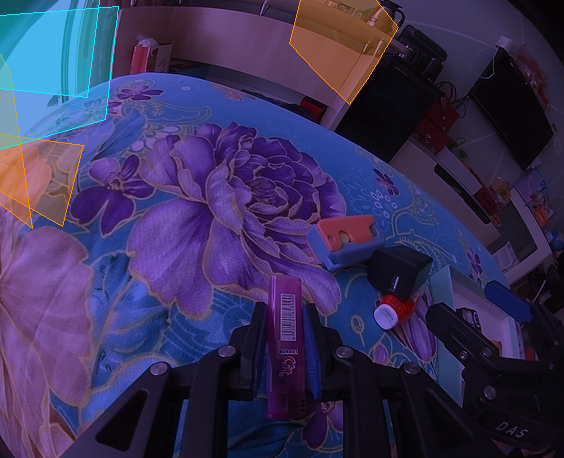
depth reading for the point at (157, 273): 112 mm.
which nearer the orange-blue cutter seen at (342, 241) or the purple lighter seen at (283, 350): The purple lighter.
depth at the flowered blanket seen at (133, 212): 127 mm.
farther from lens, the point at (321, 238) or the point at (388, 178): The point at (388, 178).
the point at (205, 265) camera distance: 128 mm.
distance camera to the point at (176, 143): 183 mm.
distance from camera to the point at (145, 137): 173 mm.
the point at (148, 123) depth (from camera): 187 mm.
